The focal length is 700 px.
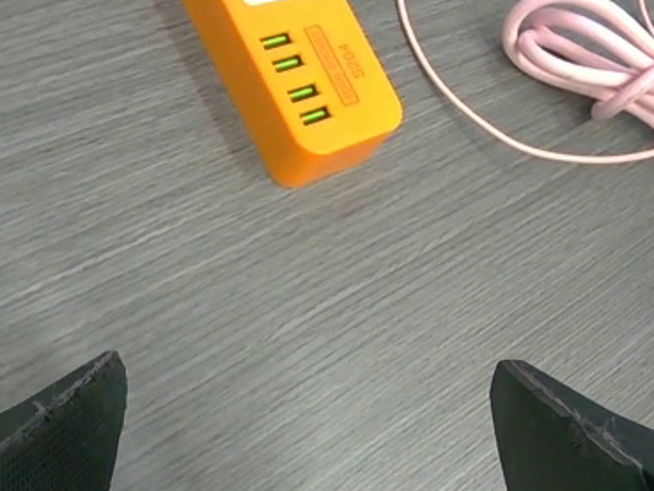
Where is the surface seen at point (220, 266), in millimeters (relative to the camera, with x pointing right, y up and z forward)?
(-39, -8, 254)

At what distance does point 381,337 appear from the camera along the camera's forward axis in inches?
10.62

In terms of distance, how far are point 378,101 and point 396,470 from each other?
0.138 metres

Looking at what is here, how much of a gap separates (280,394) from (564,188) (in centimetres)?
17.3

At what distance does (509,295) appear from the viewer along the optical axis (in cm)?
29.9

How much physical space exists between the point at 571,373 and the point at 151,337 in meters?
0.180

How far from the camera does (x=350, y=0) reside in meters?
0.316

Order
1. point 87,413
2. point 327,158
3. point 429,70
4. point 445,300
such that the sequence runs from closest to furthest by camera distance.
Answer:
1. point 87,413
2. point 327,158
3. point 445,300
4. point 429,70

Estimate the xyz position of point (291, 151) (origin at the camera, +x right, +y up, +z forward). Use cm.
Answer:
(-1.3, 3.3, 25.3)

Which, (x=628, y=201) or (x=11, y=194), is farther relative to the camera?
(x=628, y=201)

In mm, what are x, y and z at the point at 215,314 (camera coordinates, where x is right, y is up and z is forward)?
(-40, -25, 248)

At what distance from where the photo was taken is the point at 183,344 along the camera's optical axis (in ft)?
0.788

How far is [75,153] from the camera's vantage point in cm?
24.7

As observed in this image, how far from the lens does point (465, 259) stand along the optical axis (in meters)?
0.296

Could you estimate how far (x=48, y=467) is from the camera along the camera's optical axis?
0.339 feet

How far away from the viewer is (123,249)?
242 millimetres

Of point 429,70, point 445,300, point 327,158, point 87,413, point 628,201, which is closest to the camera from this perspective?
point 87,413

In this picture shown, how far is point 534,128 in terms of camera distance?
0.336m

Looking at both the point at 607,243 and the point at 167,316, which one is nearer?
the point at 167,316

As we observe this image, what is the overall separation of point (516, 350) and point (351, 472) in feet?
0.302

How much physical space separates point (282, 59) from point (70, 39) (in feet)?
0.258

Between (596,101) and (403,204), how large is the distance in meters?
0.135

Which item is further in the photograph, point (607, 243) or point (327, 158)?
point (607, 243)
